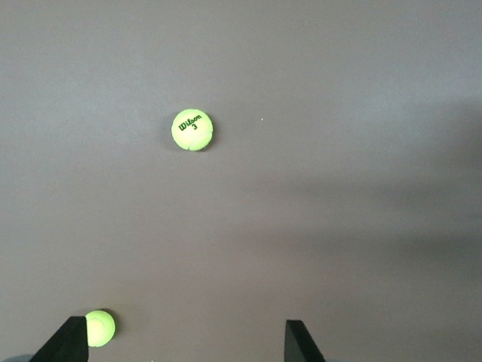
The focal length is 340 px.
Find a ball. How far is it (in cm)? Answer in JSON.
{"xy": [192, 126], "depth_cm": 53.9}
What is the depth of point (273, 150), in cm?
60.1
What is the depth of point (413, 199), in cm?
60.9
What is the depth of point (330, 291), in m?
0.650
